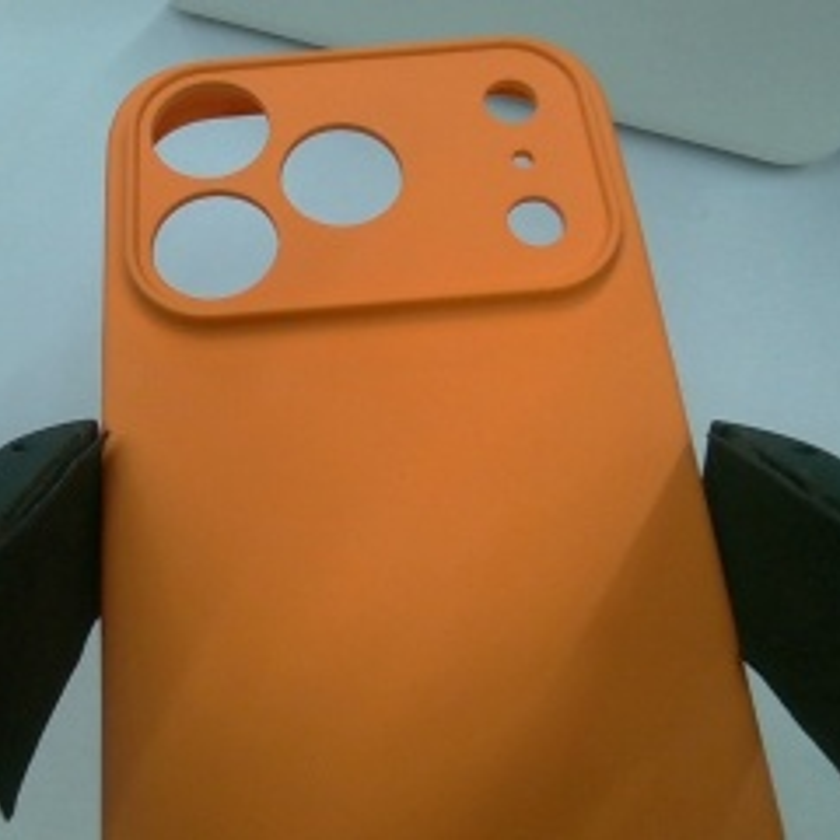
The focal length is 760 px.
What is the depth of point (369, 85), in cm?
10.1
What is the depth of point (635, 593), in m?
0.081
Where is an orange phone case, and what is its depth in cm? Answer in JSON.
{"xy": [418, 635], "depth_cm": 8.0}
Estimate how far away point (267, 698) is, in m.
0.078
